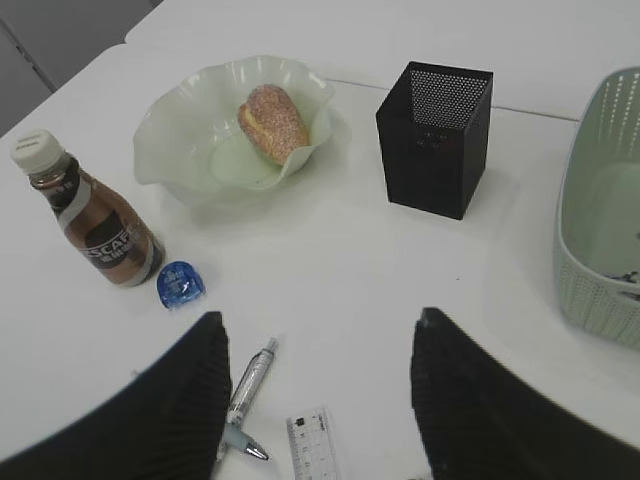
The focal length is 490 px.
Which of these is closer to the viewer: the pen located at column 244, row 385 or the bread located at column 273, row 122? pen
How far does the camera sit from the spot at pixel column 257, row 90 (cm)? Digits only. 51.9
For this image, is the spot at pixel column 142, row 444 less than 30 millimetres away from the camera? No.
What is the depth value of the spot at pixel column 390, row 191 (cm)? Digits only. 45.8
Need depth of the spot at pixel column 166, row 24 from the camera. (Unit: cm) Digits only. 79.2
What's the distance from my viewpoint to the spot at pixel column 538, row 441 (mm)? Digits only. 67
